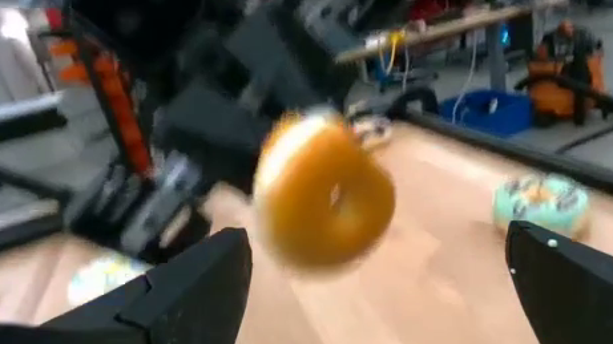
Question: Compute the depth of pixel column 335, row 7 in camera coordinates. I need it in m. Digits only.
Answer: 0.2

Question: Any idea how far pixel column 3, row 148 is from pixel column 603, row 9 in m? Digits only.
Answer: 5.8

Question: Does pixel column 3, row 148 appear closer to the camera than pixel column 601, row 8 in this picture? Answer yes or no.
Answer: yes

Question: Checking: how far is pixel column 601, row 8 from pixel column 447, row 258 in m? Digits only.
Answer: 5.6

